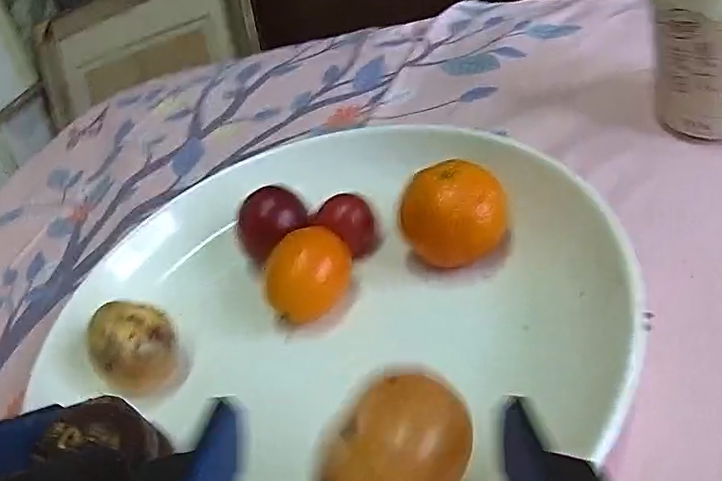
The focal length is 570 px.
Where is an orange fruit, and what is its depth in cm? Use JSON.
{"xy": [453, 204], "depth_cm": 22.4}
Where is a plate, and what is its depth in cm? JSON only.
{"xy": [541, 321], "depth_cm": 20.8}
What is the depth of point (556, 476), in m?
0.090
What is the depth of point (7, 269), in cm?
38.9
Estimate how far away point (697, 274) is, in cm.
20.9
